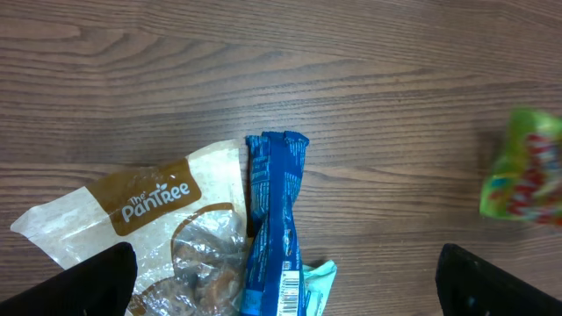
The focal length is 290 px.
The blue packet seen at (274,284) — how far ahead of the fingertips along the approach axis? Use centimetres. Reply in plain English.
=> 7.9 cm forward.
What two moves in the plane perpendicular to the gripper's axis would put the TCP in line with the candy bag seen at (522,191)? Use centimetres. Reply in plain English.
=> The sideways and vertical offset from the gripper's axis to the candy bag seen at (522,191) is 25.1 cm right and 8.8 cm down.
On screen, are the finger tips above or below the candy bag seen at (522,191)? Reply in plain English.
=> The finger tips appear below the candy bag seen at (522,191) in the image.
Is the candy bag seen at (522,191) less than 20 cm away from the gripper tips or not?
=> no
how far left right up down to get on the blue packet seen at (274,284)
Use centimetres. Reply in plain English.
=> Move the gripper 0.5 cm left and 10.6 cm down.
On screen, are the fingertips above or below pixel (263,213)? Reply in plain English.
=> In the photo, the fingertips are below pixel (263,213).
